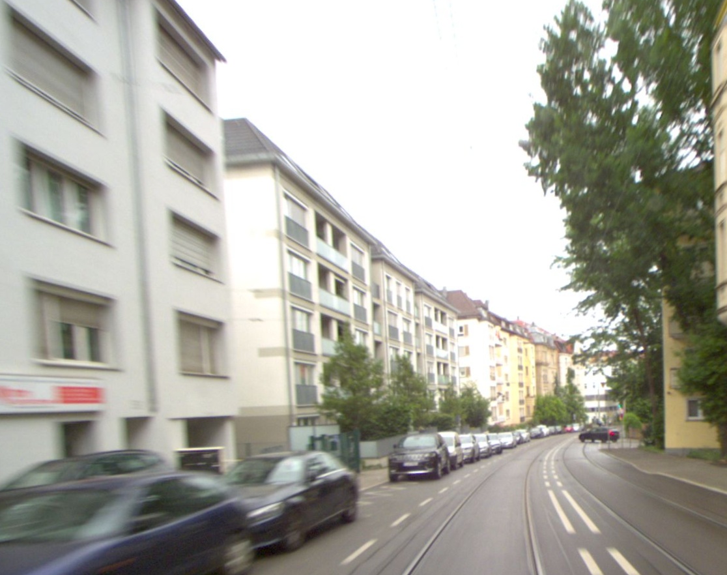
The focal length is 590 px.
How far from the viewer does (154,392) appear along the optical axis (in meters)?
18.3

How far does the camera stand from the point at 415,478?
22.9 metres

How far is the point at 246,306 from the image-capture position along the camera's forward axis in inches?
1222

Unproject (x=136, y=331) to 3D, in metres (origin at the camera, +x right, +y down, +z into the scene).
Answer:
(-5.97, 1.40, 18.33)

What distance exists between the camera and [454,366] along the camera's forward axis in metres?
69.0

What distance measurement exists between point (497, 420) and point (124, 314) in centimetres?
6252

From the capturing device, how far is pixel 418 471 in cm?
2084

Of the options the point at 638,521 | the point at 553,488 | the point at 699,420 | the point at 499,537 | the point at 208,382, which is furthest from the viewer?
the point at 699,420

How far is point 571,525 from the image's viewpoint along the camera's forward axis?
9.34 meters

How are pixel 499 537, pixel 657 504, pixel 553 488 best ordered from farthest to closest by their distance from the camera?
pixel 553 488 > pixel 657 504 > pixel 499 537

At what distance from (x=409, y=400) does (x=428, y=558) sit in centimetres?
2952

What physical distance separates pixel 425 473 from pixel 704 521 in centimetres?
1265

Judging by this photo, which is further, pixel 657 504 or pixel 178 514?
pixel 657 504

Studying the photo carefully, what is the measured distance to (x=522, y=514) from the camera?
1099 centimetres

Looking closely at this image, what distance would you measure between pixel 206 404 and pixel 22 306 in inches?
256

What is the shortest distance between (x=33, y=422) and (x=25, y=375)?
3.31 feet

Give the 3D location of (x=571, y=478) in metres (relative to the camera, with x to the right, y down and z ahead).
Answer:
(7.29, 6.50, 19.18)

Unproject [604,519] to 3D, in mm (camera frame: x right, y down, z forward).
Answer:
(4417, 4151, 9770)

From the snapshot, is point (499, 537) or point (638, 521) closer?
point (499, 537)

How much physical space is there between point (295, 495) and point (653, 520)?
20.9ft

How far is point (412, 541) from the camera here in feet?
29.8

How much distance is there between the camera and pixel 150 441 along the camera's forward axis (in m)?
18.2

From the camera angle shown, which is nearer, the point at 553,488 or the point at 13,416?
the point at 13,416
